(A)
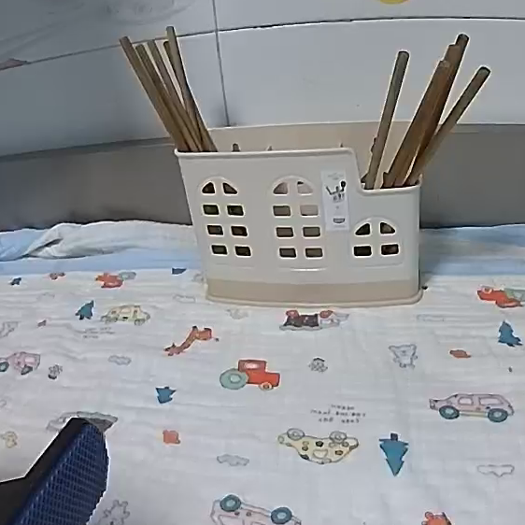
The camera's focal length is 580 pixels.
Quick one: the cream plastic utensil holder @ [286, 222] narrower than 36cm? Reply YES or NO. YES.
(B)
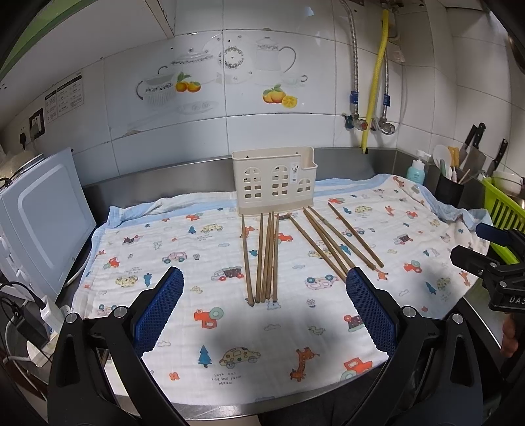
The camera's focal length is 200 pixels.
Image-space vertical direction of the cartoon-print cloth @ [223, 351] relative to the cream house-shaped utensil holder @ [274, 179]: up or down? down
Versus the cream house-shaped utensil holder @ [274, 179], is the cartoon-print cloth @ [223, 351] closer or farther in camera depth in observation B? closer
